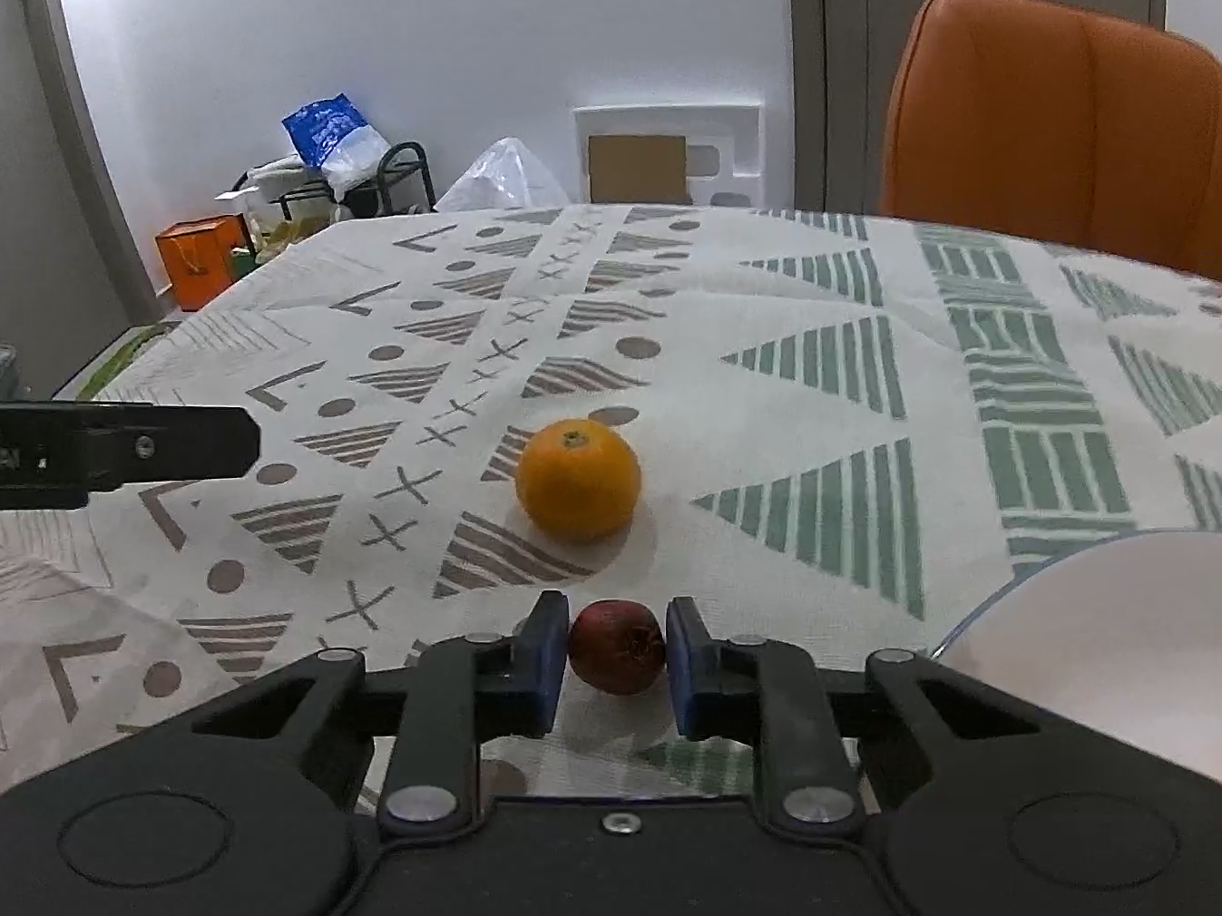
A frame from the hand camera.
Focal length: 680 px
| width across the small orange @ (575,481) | 38 millimetres |
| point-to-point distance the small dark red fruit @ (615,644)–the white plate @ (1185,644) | 150 millimetres |
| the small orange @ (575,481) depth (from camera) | 197 millimetres |
